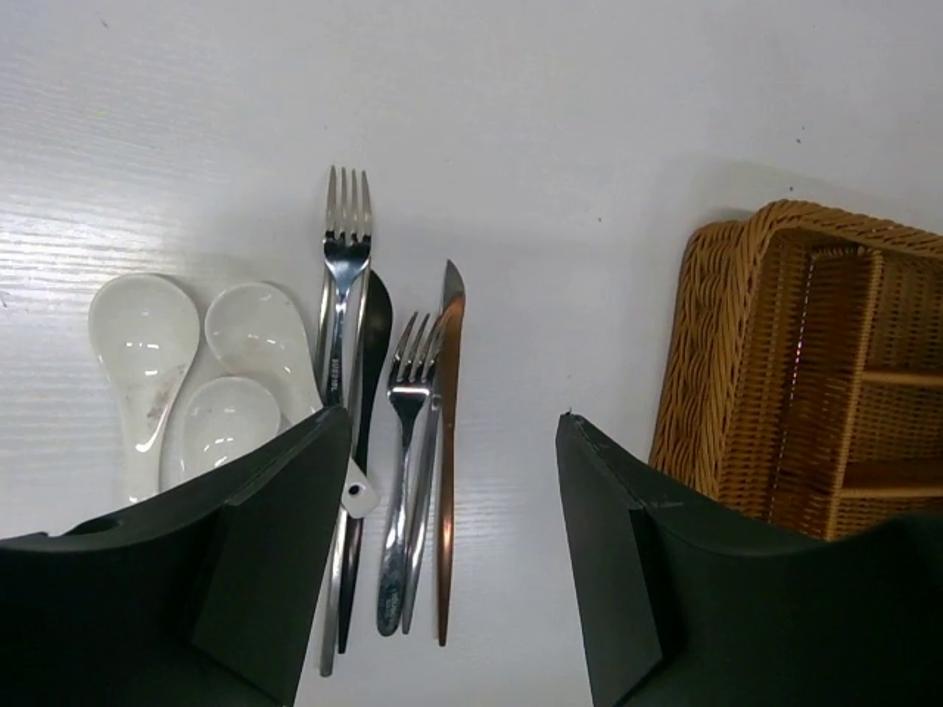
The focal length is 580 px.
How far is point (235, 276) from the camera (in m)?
0.276
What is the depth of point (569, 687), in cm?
40.0
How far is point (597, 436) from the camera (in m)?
0.120
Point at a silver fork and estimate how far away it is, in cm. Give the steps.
Pixel: (417, 352)
Edge pixels: (377, 619), (420, 325)
Size in the image = sqrt((420 - 377)**2 + (619 - 325)**2) = 297 px
Real size ~ 17.0 cm
Distance = focal length * real size / size in the image = 580 * 17.0 / 297 = 33.2 cm
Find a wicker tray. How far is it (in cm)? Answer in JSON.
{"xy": [800, 416], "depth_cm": 42.2}
